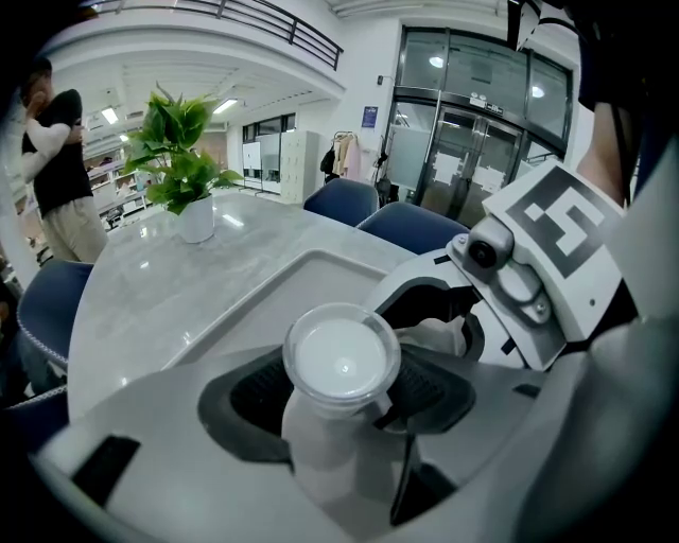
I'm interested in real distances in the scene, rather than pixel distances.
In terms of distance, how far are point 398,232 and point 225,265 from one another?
1.523ft

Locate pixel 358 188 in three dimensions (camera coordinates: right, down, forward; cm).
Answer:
(9.5, -40.0, 75.4)

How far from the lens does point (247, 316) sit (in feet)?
0.57

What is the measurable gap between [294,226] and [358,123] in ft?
12.17

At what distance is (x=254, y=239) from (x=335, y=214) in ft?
1.83

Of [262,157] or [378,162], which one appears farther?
[262,157]

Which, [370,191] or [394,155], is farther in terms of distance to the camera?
[394,155]

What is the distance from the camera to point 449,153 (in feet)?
7.48

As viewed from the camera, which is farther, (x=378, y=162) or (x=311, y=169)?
(x=311, y=169)

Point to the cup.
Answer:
(340, 355)

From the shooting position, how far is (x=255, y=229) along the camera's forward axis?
1.242 feet

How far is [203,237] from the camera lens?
0.30m

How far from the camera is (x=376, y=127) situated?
2536 millimetres

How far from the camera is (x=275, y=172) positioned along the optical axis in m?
4.32

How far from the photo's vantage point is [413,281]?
11.3 centimetres

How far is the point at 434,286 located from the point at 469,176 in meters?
3.67

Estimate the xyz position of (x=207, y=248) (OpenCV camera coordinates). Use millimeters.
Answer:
(-285, -40, 287)

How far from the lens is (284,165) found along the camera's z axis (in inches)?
142.54
